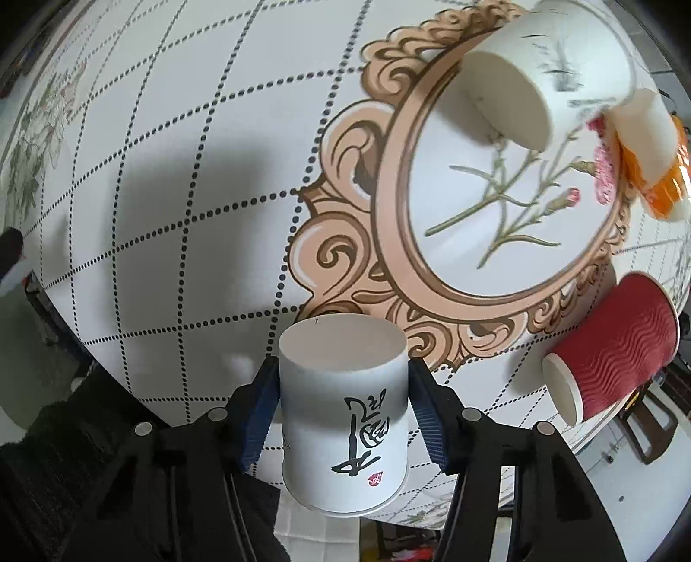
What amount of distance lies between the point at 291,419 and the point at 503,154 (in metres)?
0.14

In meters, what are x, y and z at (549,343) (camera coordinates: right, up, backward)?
(0.135, -0.032, -0.135)

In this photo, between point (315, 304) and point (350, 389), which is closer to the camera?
point (350, 389)

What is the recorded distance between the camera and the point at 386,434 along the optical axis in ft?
0.30

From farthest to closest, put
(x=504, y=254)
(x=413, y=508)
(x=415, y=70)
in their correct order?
(x=413, y=508)
(x=504, y=254)
(x=415, y=70)

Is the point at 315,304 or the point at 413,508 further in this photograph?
the point at 413,508

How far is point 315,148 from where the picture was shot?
0.09 meters

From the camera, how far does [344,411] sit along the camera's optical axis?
0.278 feet

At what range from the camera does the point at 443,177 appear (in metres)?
0.10

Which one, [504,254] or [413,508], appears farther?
[413,508]

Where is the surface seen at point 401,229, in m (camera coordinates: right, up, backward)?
(0.023, 0.026, -0.103)

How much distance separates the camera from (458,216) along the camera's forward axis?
0.10 meters

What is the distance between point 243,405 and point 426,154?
0.11 m

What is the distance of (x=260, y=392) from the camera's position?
85 mm

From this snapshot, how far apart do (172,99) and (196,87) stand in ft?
0.04

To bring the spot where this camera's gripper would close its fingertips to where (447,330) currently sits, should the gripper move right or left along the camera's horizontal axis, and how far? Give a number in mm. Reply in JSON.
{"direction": "right", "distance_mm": 49}

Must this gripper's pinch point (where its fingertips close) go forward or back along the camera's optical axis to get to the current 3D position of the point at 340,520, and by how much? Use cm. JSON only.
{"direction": "forward", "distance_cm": 6.6}

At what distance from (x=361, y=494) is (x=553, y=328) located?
0.481 feet

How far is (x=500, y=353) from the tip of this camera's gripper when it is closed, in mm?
89

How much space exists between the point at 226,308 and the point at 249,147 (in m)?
0.07

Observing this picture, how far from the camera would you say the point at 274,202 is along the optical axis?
3.78 inches

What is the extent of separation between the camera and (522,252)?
0.11 metres

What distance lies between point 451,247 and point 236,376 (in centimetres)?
12.0

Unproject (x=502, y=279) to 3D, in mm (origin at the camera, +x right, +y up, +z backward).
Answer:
(77, 7, -112)

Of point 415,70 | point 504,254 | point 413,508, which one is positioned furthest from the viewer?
point 413,508

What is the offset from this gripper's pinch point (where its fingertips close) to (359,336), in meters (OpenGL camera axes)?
(0.005, 0.020, 0.028)

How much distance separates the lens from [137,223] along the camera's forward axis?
3.67 inches
